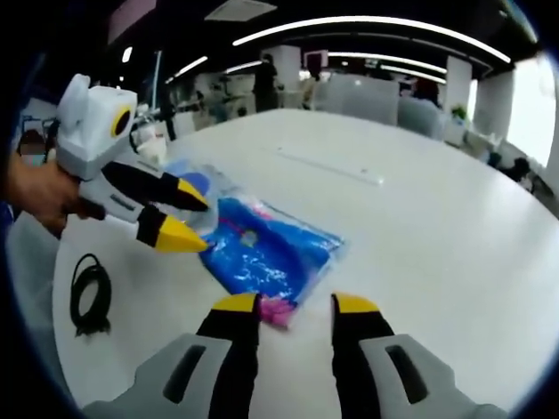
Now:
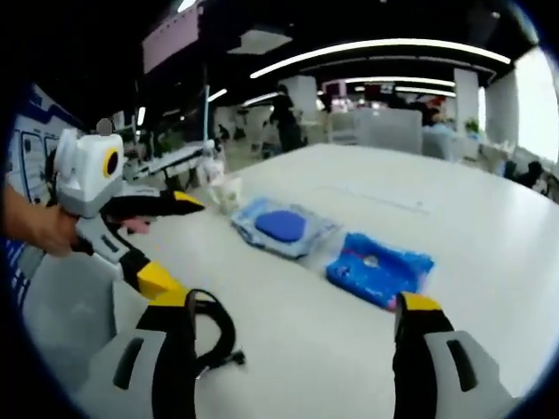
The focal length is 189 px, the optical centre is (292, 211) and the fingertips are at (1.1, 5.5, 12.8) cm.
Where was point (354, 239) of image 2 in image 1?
[226, 206]
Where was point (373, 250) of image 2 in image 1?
[252, 223]
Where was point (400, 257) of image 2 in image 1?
[282, 237]
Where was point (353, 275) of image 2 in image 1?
[222, 256]
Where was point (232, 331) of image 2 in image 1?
[109, 298]
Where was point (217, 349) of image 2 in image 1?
[92, 312]
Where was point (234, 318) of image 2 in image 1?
[113, 284]
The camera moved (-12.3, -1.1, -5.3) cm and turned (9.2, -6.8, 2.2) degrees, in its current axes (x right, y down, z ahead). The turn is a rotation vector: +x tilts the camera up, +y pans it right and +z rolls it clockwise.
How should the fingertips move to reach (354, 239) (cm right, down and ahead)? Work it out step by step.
In image 1: (226, 206)
Lens distortion: small
With the camera's turn undone = (226, 206) rotated by (-9.2, 6.8, -2.2) degrees = (250, 238)
Disparity in x = 250 − 354 = -104 px
Pixels from centre = 250 − 292 = -42 px
Depth = (focal length × move right − pixels from centre × move ahead) / disparity = (189 × (-12.3) − (-42) × (-5.3)) / (-104) = (-2324.7 − 222.6) / (-104) = -2547.3 / (-104) = 24.5 cm
Right of the camera ≈ 8.5 cm
Down from the camera ≈ 3.9 cm
Offset = (right, down, depth) − fingertips = (8.5, 3.9, 24.5) − (1.1, 5.5, 12.8) = (7.4, -1.6, 11.7) cm
Between the fingers? no
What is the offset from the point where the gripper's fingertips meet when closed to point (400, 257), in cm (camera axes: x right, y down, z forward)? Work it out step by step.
In image 1: (282, 237)
Lens distortion: too large to triangulate
Depth by eye ≈ 20.7 cm
Right of the camera ≈ 13.7 cm
Down from the camera ≈ 5.9 cm
Offset = (right, down, depth) − fingertips = (13.7, 5.9, 20.7) − (1.1, 5.5, 12.8) = (12.6, 0.4, 7.9) cm
Between the fingers? no
